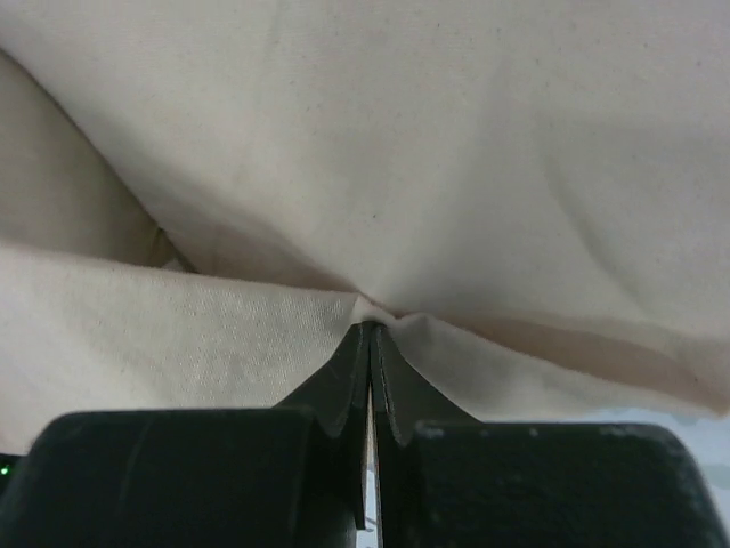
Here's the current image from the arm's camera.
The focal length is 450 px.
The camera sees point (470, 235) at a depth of 11.9 centimetres.
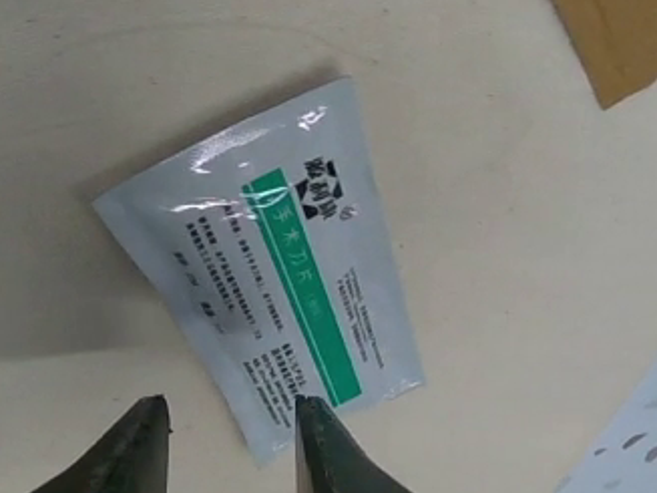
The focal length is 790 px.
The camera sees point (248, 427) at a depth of 18.6 centimetres.
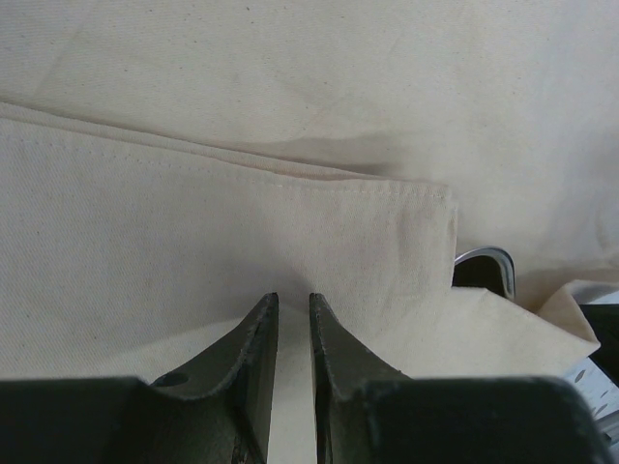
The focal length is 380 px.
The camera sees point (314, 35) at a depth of 14.1 centimetres.
